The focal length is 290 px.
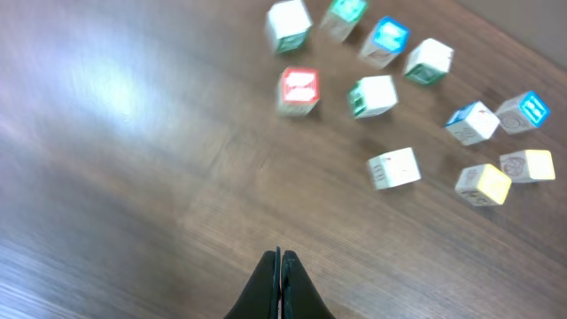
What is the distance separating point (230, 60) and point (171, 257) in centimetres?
18.5

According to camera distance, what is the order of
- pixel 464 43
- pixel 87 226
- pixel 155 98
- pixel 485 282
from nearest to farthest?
pixel 87 226, pixel 155 98, pixel 485 282, pixel 464 43

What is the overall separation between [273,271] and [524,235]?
35.2cm

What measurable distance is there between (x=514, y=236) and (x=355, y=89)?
23.1 cm

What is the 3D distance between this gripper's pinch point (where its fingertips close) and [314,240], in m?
0.171

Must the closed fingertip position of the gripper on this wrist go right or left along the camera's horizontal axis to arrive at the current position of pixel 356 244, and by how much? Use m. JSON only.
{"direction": "right", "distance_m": 0.070}

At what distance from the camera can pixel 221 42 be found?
0.279 meters

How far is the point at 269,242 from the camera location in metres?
0.250

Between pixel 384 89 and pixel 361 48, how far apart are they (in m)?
0.067

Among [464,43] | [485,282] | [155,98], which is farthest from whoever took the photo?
[464,43]

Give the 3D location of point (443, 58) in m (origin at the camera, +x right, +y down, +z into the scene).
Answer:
(0.167, -0.104, 0.293)

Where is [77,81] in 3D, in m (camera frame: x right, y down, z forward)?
(-0.175, -0.066, 0.245)

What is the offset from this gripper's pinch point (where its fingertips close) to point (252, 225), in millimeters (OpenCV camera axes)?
(-25, 23, 155)

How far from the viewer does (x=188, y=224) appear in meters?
0.240

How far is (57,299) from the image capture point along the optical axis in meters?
0.211

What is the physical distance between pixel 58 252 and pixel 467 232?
0.368m

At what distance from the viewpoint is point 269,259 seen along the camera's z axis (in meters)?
0.084

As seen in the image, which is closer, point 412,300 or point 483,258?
point 412,300

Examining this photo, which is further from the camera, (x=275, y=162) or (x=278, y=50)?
(x=278, y=50)

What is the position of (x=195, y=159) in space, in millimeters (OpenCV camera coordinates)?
(-75, 0, 252)

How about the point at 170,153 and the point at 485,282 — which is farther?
the point at 485,282

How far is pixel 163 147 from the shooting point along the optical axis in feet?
0.814

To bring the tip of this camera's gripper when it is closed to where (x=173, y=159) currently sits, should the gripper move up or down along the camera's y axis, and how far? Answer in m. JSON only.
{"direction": "up", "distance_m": 0.034}

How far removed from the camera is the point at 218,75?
27.2cm

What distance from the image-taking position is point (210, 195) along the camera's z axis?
0.248 m

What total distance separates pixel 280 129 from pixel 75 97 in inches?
7.02

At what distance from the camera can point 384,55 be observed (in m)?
0.294
